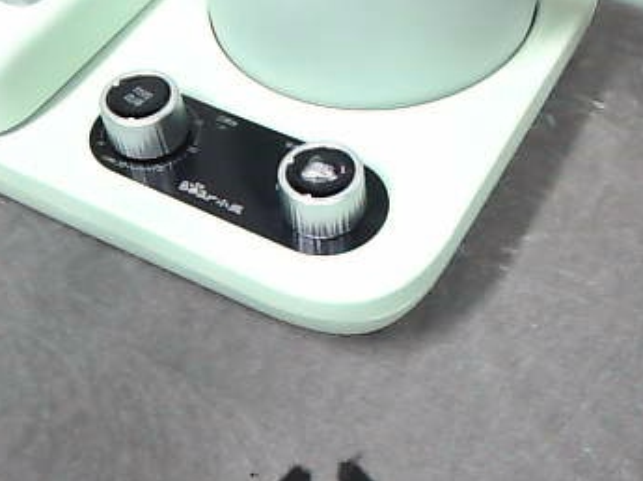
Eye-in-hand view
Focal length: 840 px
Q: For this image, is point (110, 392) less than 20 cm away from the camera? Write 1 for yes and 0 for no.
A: 0
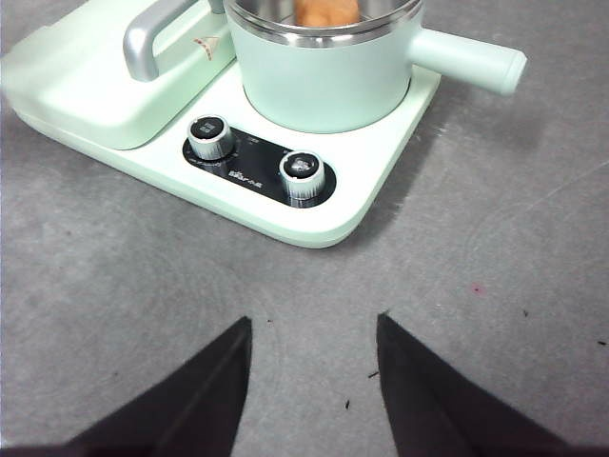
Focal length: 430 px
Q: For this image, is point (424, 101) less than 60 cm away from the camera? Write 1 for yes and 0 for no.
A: 1
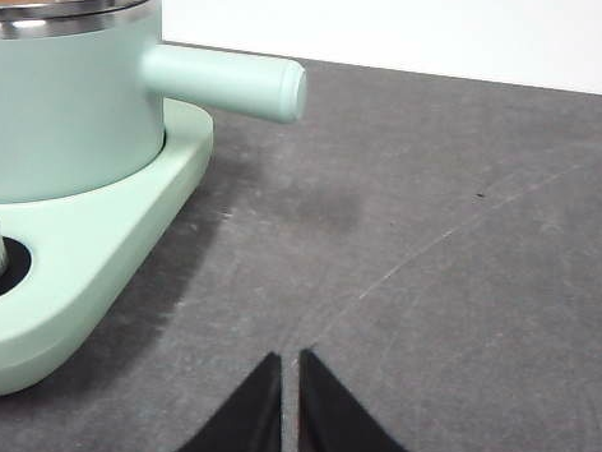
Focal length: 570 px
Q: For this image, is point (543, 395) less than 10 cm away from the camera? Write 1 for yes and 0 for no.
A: 0
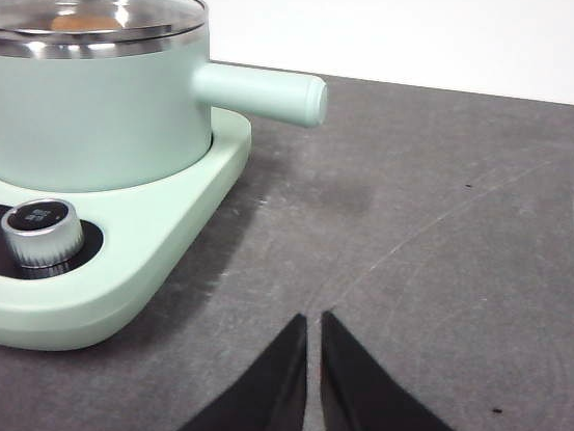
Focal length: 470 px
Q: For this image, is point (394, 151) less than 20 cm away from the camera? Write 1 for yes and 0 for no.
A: 0
